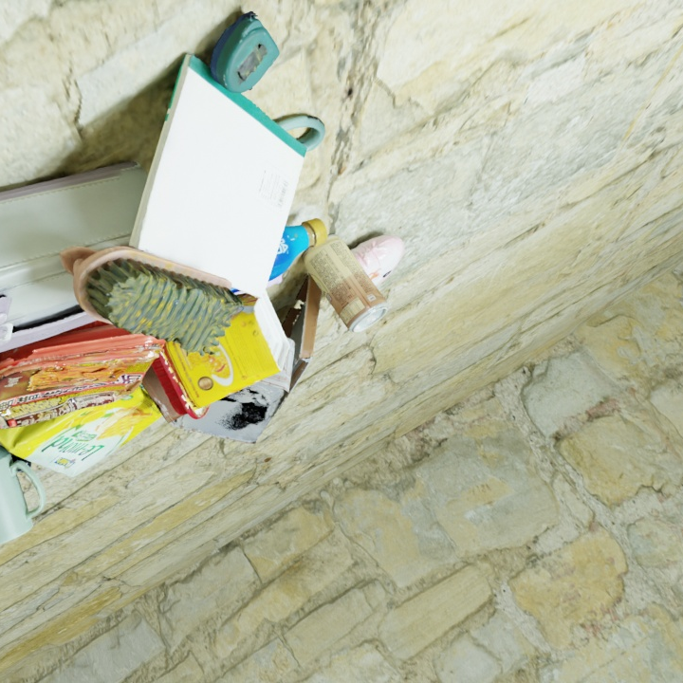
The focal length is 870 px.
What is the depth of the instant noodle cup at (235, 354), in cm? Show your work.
Edges: (152, 398), (278, 319)
Actual span across the view ≈ 16.0 cm
Span in the image = √((278 - 152)² + (398 - 319)²) = 149 px
Distance from the camera = focal length · actual span / span in the image = 870 · 16.0 / 149 = 93.4 cm
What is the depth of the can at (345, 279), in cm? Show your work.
Edges: (317, 245), (373, 323)
Actual span across the view ≈ 12.0 cm
Span in the image = √((373 - 317)² + (323 - 245)²) = 96 px
Distance from the camera = focal length · actual span / span in the image = 870 · 12.0 / 96 = 108.8 cm
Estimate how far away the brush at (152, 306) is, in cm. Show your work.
Edges: (60, 255), (236, 315)
Actual span across the view ≈ 14.1 cm
Span in the image = √((236 - 60)² + (315 - 255)²) = 186 px
Distance from the camera = focal length · actual span / span in the image = 870 · 14.1 / 186 = 66.0 cm
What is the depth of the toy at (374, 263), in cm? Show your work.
Edges: (363, 270), (404, 241)
Actual span across the view ≈ 6.8 cm
Span in the image = √((404 - 363)² + (270 - 241)²) = 50 px
Distance from the camera = focal length · actual span / span in the image = 870 · 6.8 / 50 = 118.3 cm
